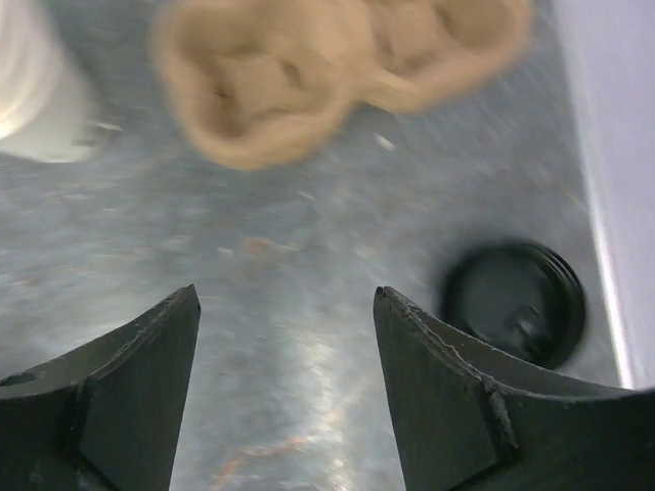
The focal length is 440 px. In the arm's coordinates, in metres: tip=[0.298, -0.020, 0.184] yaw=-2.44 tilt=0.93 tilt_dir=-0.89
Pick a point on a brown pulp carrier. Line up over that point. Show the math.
Brown pulp carrier: pixel (318, 72)
Spot straight below the gripper: (281, 278)
Offset right in the picture ≈ 0.022 m
Offset up in the picture ≈ 0.127 m
Picture right, in the arm's axes = (cos(yaw), sin(yaw)) = (cos(-2.44), sin(-2.44)) = (-0.764, -0.645)
Picture up, in the arm's axes = (-sin(yaw), cos(yaw)) = (0.645, -0.764)
Move = offset right * picture right + offset up * picture up = 0.022 * (-0.764, -0.645) + 0.127 * (0.645, -0.764) = (0.065, -0.111) m
Goal = tip + move = (0.298, -0.020) + (0.065, -0.111) = (0.363, -0.131) m
Distance to move = sqrt(0.065^2 + (-0.111)^2) = 0.129 m
Lined up before the move (within 0.02 m)? 0.129 >= 0.02, so no
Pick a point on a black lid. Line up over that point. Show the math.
Black lid: pixel (513, 304)
Spot straight below the gripper: (281, 278)
Offset right in the picture ≈ 0.159 m
Offset up in the picture ≈ -0.018 m
Picture right, in the arm's axes = (cos(yaw), sin(yaw)) = (cos(-2.44), sin(-2.44)) = (-0.764, -0.645)
Picture up, in the arm's axes = (-sin(yaw), cos(yaw)) = (0.645, -0.764)
Move = offset right * picture right + offset up * picture up = 0.159 * (-0.764, -0.645) + (-0.018) * (0.645, -0.764) = (-0.133, -0.089) m
Goal = tip + move = (0.298, -0.020) + (-0.133, -0.089) = (0.165, -0.109) m
Distance to move = sqrt((-0.133)^2 + (-0.089)^2) = 0.160 m
Lined up before the move (within 0.02 m)? 0.160 >= 0.02, so no
